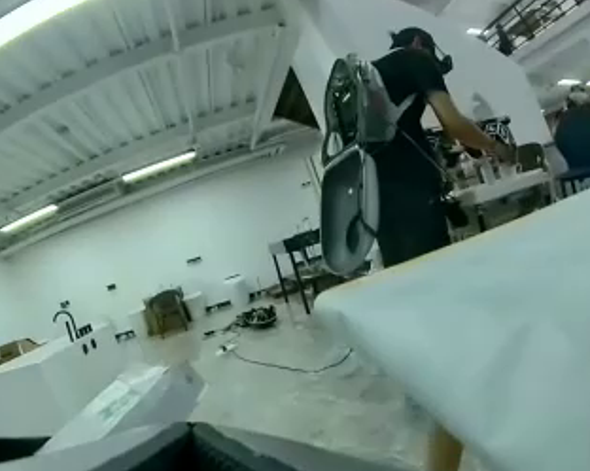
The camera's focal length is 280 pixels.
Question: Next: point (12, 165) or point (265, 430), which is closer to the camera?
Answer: point (265, 430)

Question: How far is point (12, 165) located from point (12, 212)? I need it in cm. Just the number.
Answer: 116

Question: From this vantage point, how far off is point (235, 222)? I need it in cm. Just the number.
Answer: 480

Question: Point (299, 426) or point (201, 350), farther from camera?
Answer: point (201, 350)

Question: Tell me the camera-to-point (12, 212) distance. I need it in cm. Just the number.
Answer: 296

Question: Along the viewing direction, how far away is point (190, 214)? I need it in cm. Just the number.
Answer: 456

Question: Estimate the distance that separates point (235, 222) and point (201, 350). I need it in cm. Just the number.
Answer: 260

